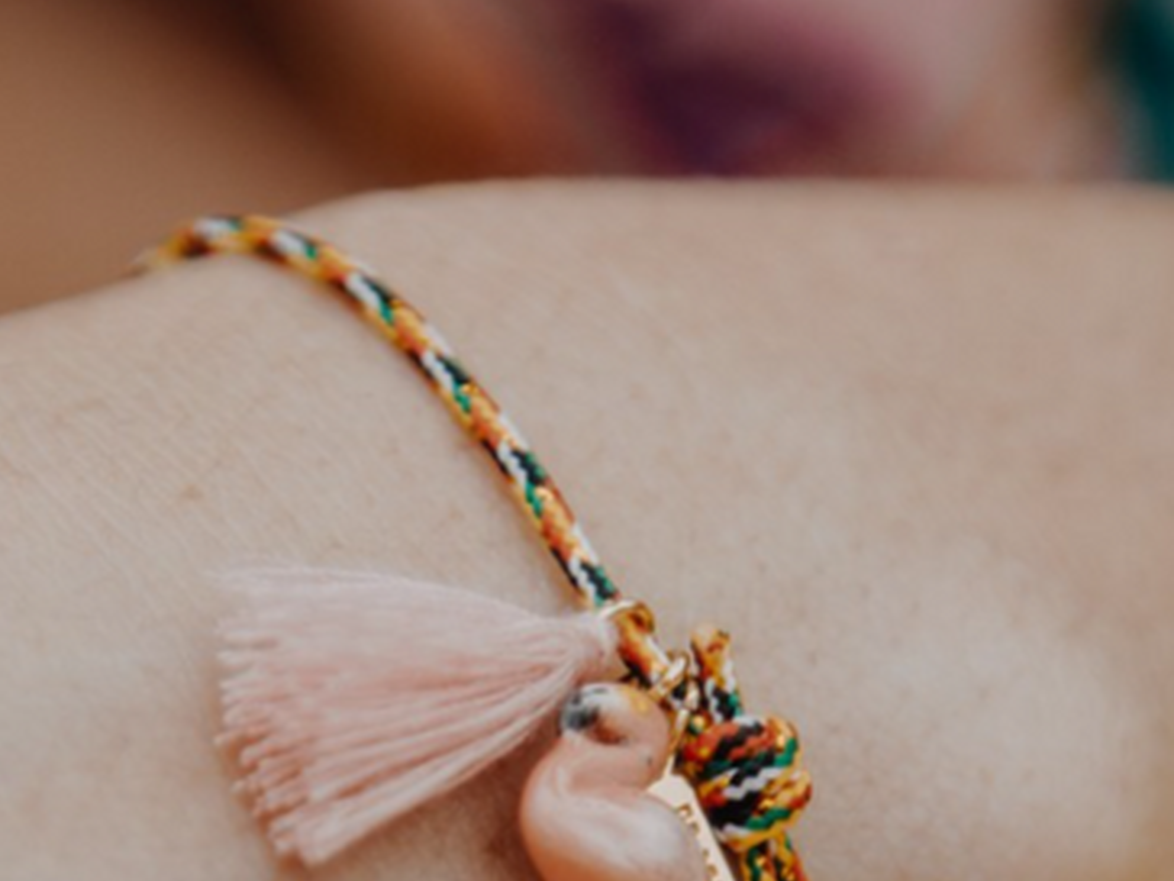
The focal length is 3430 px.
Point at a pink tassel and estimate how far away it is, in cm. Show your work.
Position in the image: (385, 695)
Endpoints: (220, 730), (614, 640)
Apparent span = √((614 − 220)² + (730 − 640)²) = 404 px
Actual span ≈ 1.9 cm
Distance from the camera = focal length × actual span / apparent span = 3430 × 1.9 / 404 = 16.1 cm
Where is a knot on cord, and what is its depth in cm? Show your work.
Position in the image: (736, 753)
Endpoints: (698, 637), (766, 837)
Apparent span = √((766 − 698)² + (837 − 637)²) = 211 px
Actual span ≈ 1.1 cm
Distance from the camera = focal length × actual span / apparent span = 3430 × 1.1 / 211 = 17.9 cm
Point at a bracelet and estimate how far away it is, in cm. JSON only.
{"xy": [601, 782], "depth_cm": 16.5}
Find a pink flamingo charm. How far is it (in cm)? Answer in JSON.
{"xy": [614, 818], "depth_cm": 16.5}
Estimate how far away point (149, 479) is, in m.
0.171
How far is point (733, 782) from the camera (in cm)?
16.9
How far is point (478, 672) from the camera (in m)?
0.166
